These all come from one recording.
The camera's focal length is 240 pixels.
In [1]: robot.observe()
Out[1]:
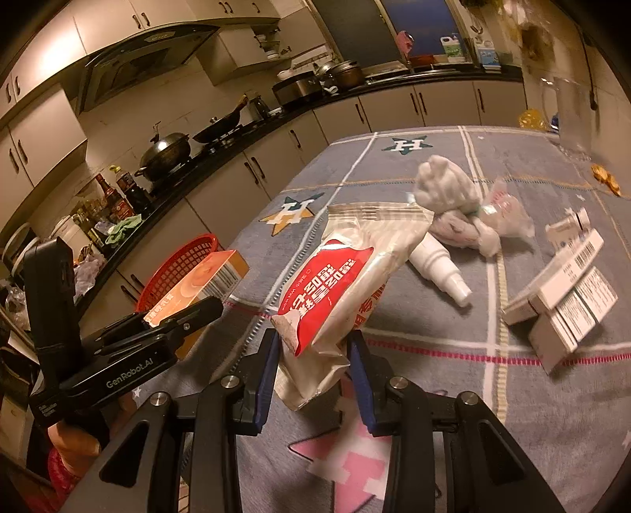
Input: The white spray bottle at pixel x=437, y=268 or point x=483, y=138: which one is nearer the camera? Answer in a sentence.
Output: That's the white spray bottle at pixel x=437, y=268.
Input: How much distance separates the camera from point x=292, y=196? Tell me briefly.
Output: Maybe 40.8 cm.
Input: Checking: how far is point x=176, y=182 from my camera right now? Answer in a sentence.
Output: Its depth is about 97.9 cm.
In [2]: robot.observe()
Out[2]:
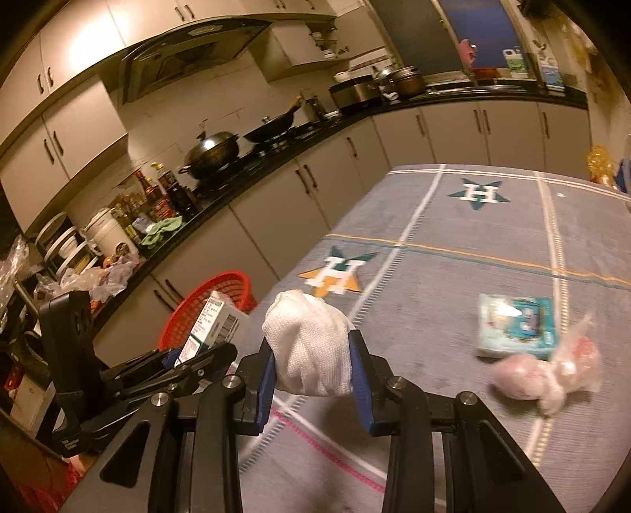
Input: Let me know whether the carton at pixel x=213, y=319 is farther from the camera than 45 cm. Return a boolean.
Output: false
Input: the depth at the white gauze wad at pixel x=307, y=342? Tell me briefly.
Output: Close to 11.3 cm.
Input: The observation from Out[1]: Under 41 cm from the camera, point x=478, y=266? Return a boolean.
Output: true
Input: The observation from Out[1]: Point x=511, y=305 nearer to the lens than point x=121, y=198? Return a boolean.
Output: true
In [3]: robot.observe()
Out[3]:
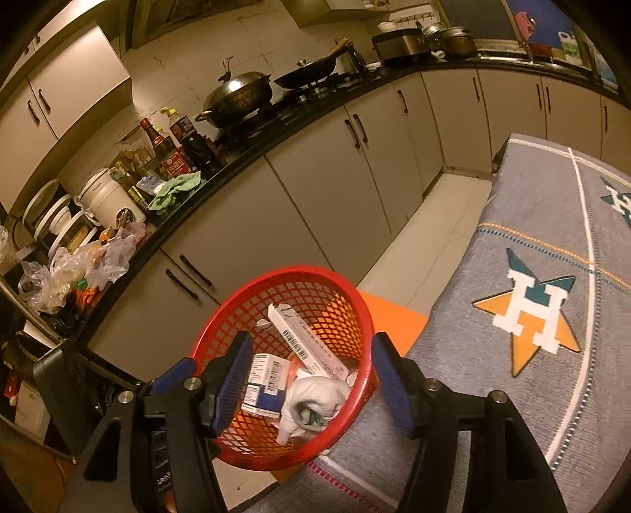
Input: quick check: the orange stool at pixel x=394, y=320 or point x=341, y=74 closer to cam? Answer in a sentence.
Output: The nearer one is the orange stool at pixel x=394, y=320.
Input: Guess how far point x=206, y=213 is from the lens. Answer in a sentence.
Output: Its depth is about 59.4 cm.
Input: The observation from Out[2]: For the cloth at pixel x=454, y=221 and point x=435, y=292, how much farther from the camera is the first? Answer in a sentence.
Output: That's about 6.4 cm.
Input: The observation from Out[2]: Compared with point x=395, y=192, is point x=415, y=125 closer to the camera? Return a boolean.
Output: false
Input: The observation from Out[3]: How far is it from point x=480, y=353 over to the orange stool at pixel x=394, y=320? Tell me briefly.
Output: Best guess: 23.9 cm.
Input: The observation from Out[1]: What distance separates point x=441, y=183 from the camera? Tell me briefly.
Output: Roughly 16.6 cm from the viewpoint.
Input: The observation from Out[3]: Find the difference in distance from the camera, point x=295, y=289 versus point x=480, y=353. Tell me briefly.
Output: Approximately 15.0 cm.
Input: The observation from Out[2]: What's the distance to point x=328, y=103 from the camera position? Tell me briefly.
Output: Close to 171.6 cm.
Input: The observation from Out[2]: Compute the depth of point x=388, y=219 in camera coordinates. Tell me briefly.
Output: Close to 35.5 cm.
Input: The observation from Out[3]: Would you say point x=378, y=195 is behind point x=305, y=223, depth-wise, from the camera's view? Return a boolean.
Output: true
